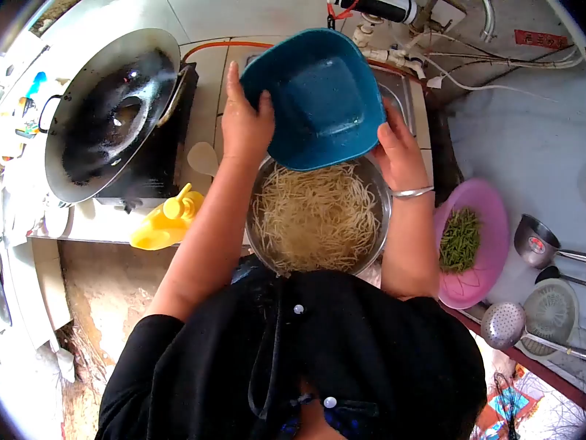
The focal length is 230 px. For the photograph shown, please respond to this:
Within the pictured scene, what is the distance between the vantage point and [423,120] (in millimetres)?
541

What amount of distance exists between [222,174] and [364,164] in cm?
32.4

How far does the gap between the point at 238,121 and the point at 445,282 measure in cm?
65.6

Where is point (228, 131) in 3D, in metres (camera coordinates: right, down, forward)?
(-0.087, -0.120, 0.281)

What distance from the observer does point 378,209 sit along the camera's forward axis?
482 millimetres

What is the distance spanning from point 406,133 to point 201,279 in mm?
311

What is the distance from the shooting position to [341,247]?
1.587ft

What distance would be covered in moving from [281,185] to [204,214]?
0.746ft

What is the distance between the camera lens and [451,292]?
1.587 ft

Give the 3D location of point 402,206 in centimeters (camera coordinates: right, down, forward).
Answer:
(15.8, -2.0, 30.1)

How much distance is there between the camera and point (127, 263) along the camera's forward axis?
1350 mm

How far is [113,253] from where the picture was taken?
1234 mm

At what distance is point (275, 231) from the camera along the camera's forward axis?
1.531 feet

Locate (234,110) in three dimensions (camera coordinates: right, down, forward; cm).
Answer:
(-7.7, -14.4, 26.4)

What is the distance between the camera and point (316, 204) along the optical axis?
473 millimetres

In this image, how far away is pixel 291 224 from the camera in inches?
18.54
